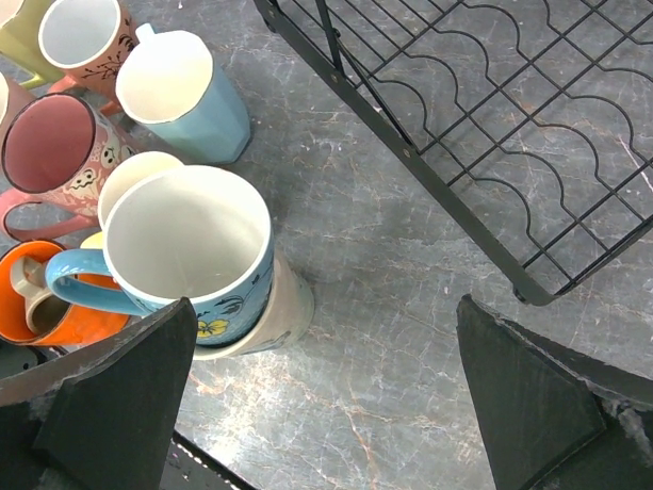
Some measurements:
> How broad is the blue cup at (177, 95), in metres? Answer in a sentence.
Edge to edge, the blue cup at (177, 95) spans 0.072 m.
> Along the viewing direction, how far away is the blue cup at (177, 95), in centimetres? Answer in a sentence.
The blue cup at (177, 95) lies at roughly 35.5 cm from the camera.
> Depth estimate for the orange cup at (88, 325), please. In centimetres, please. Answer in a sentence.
The camera is separated from the orange cup at (88, 325) by 39.4 cm.
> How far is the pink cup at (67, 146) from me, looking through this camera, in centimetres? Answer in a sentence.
The range from the camera to the pink cup at (67, 146) is 35.9 cm.
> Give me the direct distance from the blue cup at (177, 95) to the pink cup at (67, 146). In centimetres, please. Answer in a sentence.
As the crow flies, the blue cup at (177, 95) to the pink cup at (67, 146) is 9.6 cm.
